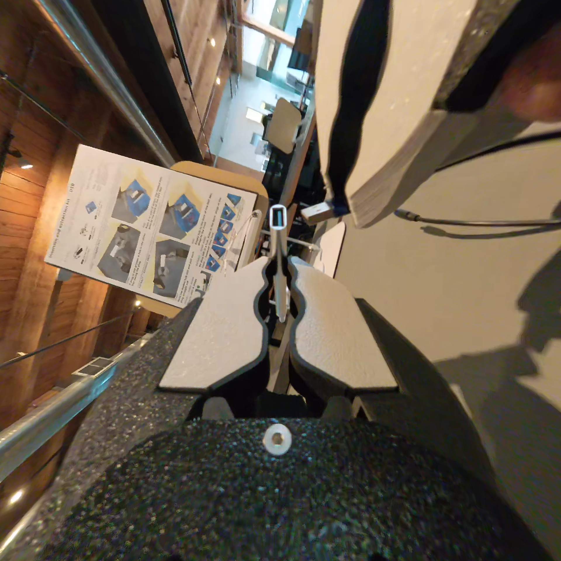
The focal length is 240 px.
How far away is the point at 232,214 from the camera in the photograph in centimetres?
50.1

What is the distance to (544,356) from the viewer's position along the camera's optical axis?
116 millimetres

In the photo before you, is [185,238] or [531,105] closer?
[531,105]

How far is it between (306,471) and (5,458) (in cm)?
393.5

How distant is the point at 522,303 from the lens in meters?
0.132

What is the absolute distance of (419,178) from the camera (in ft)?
0.247

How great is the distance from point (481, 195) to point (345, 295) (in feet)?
0.535

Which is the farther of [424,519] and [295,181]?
[295,181]

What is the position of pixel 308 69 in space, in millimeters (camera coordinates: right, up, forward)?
(265, 1980, 2208)

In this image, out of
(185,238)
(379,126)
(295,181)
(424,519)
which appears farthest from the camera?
(295,181)

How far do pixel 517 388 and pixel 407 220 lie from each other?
0.587 feet

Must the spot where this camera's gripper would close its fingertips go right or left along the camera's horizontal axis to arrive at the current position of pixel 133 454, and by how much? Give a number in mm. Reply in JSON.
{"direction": "left", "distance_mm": 29}

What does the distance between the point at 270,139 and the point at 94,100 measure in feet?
8.952

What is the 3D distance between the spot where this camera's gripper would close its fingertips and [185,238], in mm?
432

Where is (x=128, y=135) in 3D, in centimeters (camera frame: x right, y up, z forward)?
(-251.4, 239.3, 389.1)

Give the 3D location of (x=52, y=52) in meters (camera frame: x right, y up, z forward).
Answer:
(-2.376, 2.376, 2.449)

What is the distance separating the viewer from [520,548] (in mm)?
39

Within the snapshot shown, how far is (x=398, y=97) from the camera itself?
2.48 inches

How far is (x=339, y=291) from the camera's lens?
9.8 centimetres

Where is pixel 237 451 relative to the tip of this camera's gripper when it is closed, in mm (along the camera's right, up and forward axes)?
(-8, -46, -96)

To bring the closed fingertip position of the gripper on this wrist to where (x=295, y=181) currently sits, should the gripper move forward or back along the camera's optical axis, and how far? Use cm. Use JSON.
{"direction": "forward", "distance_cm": 154.2}

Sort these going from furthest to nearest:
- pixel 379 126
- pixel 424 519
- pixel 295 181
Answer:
pixel 295 181 → pixel 379 126 → pixel 424 519

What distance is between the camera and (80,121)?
285.8 centimetres

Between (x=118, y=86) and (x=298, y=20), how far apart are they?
4597 mm

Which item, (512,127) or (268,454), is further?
(512,127)

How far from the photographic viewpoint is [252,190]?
0.497m
